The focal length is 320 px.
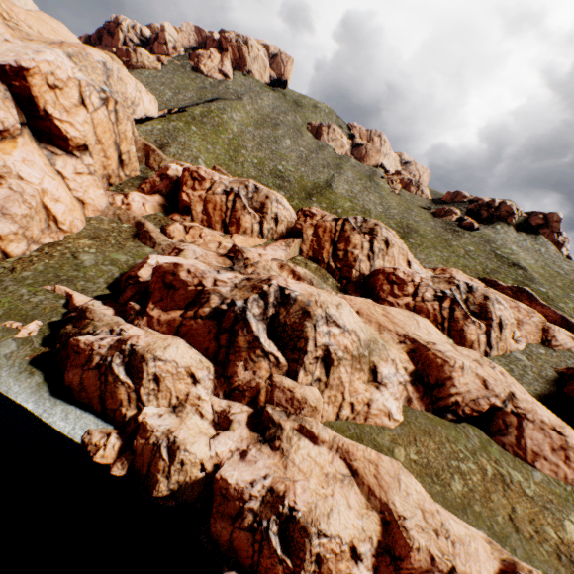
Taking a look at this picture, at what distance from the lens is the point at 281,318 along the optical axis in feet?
72.2

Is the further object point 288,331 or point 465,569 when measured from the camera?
point 288,331

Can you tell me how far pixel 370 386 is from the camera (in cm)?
2418

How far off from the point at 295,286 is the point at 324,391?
7879mm

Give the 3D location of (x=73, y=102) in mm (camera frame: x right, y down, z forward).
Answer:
(-24290, -20993, 35987)

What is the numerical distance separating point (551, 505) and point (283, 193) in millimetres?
57176

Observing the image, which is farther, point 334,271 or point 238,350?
point 334,271

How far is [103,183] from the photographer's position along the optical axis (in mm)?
43379

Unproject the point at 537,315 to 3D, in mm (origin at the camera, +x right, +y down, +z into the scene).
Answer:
(33040, 3712, 42285)

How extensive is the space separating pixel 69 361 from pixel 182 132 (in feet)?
190

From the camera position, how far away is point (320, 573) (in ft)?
44.5

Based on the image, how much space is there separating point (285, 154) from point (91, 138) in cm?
5066

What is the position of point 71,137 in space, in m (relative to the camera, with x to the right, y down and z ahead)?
(-24.37, -16.95, 35.69)

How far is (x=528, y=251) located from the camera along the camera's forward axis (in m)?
71.2

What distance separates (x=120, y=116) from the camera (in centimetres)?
4234

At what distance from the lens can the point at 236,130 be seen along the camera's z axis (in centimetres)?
7657

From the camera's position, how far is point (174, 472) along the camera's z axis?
1561 centimetres

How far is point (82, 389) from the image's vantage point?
18209 mm

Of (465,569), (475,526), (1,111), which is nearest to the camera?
(465,569)

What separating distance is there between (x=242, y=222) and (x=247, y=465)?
3313 cm

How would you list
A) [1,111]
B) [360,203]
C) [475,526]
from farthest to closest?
1. [360,203]
2. [1,111]
3. [475,526]

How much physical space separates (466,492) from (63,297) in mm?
31600

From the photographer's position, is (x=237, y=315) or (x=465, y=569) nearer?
(x=465, y=569)
